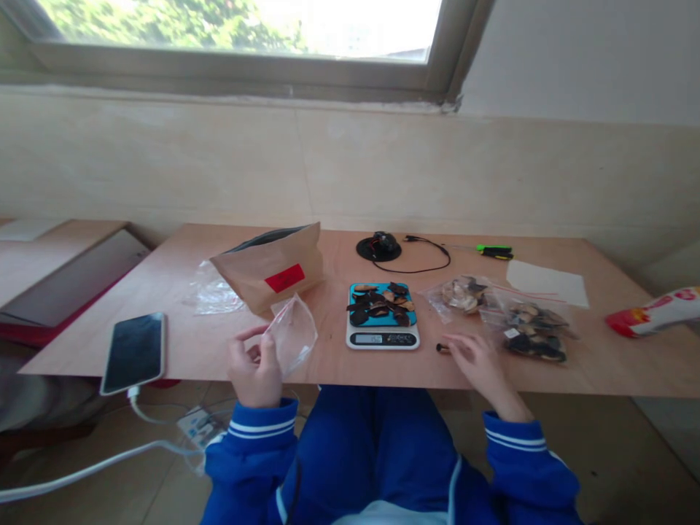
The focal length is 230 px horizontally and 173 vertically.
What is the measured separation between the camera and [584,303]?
0.49 meters

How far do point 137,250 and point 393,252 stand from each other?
31.89 inches

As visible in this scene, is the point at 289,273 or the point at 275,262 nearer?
the point at 275,262

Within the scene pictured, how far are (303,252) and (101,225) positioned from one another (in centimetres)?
70.7

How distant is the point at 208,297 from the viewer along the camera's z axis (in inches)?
20.03

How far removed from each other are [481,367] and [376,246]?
16.27 inches

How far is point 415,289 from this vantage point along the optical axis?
0.53 meters

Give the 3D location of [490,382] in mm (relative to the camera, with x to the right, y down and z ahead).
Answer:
(191, 217, 305)

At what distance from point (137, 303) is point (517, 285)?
83.5cm

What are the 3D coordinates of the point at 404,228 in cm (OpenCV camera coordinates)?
(16.3, -13.4, 68.6)

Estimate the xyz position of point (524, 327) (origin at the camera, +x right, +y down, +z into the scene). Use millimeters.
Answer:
(329, 163, 420)

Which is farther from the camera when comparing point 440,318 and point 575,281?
point 575,281

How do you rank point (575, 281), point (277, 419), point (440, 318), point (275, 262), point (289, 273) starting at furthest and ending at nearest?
point (575, 281) → point (440, 318) → point (289, 273) → point (275, 262) → point (277, 419)

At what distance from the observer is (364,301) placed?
460 millimetres

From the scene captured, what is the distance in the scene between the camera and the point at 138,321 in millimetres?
458

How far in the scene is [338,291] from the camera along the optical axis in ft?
1.73

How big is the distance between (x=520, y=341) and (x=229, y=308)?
565mm

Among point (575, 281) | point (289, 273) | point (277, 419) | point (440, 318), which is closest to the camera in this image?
point (277, 419)

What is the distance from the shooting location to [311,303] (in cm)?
51.1

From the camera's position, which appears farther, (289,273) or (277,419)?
(289,273)

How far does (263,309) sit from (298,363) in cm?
20.5

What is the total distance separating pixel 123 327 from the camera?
451mm

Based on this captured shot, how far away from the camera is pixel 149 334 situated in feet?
1.44
